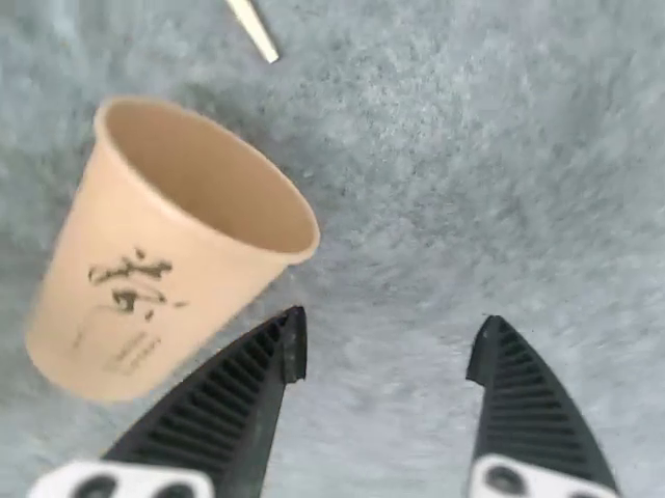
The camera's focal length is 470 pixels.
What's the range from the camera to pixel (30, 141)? About 170 mm
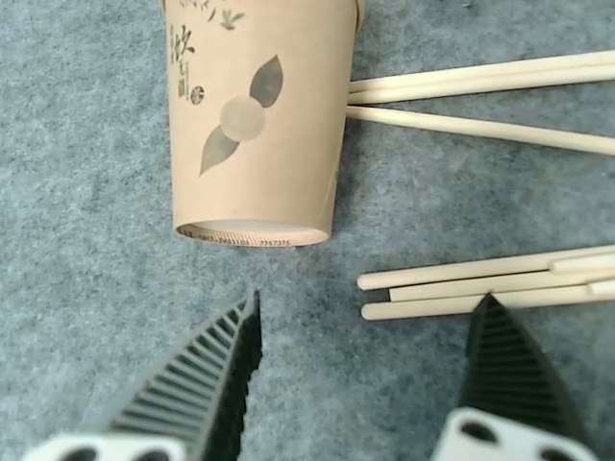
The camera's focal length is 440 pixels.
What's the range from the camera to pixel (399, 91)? About 155 mm
